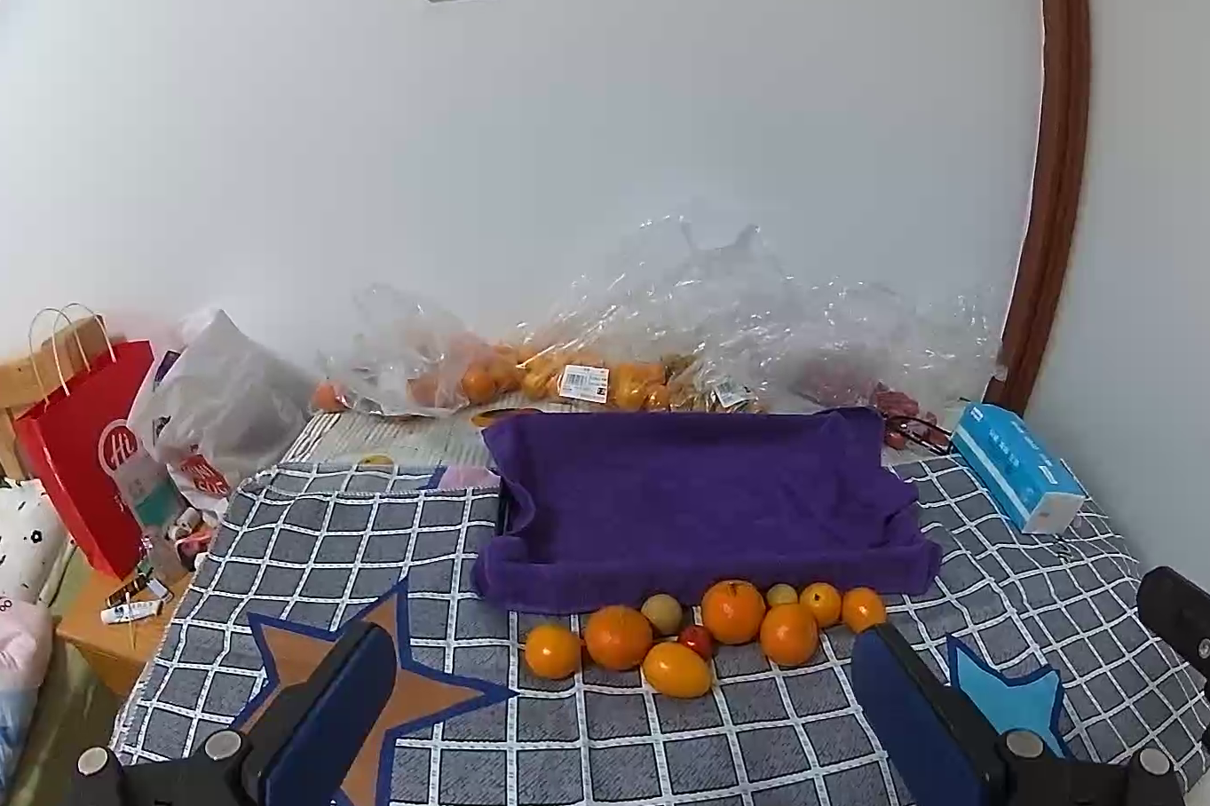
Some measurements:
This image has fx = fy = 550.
### Can I get the width of the small orange at [734, 606]?
The real width of the small orange at [734, 606] is roughly 4.2cm.

### The small orange at [734, 606] and the purple towel at [626, 506]: distance?
A string stretched from the small orange at [734, 606] to the purple towel at [626, 506] would measure 15.1cm.

### Nearer to camera: the small orange at [734, 606], or the purple towel at [626, 506]?
Of the small orange at [734, 606] and the purple towel at [626, 506], the one in front from the camera's view is the small orange.

